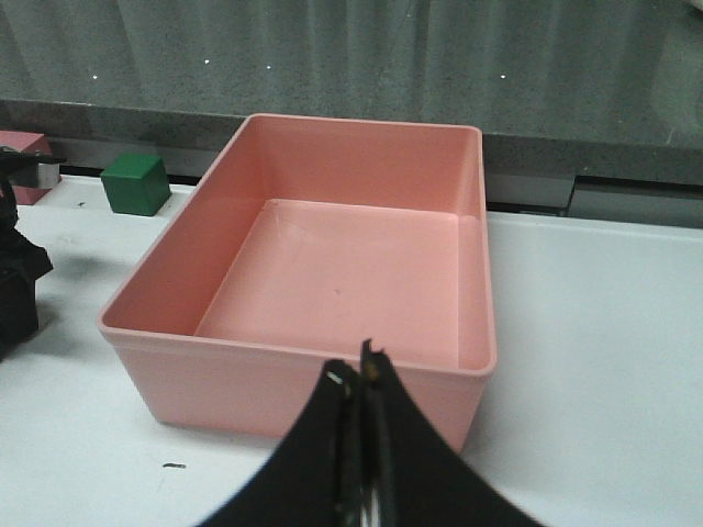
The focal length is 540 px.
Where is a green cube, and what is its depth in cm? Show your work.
Position in the image: (135, 181)
Opposite edges: (135, 154), (135, 214)
Size in pixels = 214 - 154 = 60 px
True size ≈ 6.7 cm
Depth = focal length * true size / size in pixels = 540 * 6.7 / 60 = 60.3 cm
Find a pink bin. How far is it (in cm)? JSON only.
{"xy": [327, 235], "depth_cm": 56.3}
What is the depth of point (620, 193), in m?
0.572
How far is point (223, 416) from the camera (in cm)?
36.9
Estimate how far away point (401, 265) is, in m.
0.525
